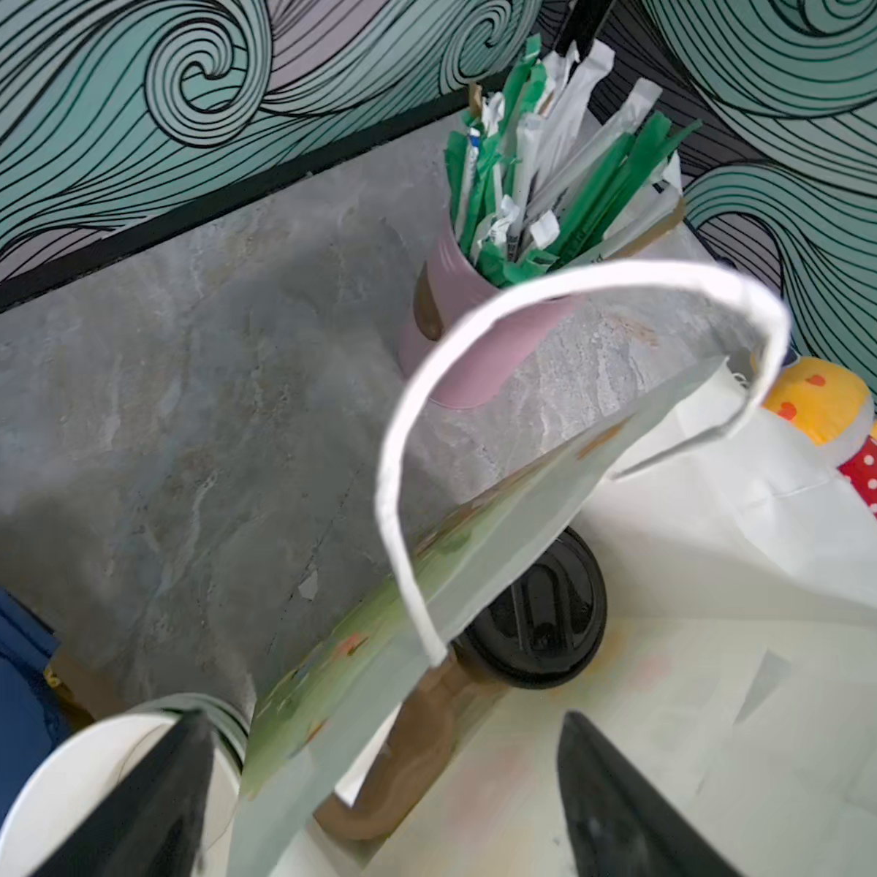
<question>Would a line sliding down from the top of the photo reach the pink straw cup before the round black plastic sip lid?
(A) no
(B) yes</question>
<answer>B</answer>
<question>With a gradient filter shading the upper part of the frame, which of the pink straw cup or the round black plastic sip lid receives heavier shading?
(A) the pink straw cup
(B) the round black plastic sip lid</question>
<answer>A</answer>
